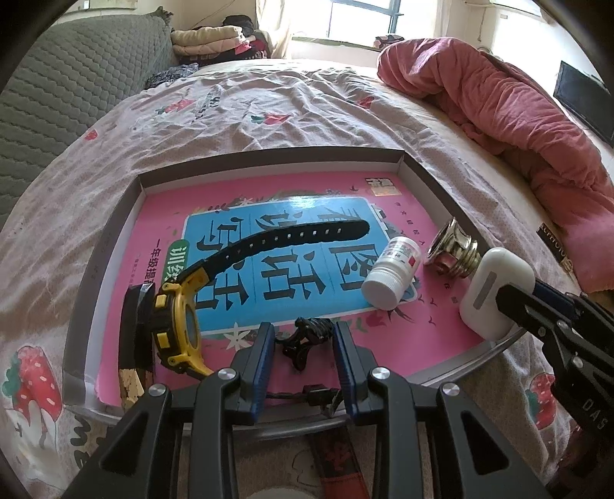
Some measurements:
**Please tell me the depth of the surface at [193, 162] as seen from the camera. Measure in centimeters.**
20.2 centimeters

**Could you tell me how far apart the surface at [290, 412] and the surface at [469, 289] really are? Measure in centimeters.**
13.5 centimeters

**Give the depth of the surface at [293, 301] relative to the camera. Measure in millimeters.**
147 millimeters

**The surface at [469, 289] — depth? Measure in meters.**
0.131 meters

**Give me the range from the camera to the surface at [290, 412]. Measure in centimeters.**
10.9 centimeters

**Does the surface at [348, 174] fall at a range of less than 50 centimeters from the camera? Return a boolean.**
True

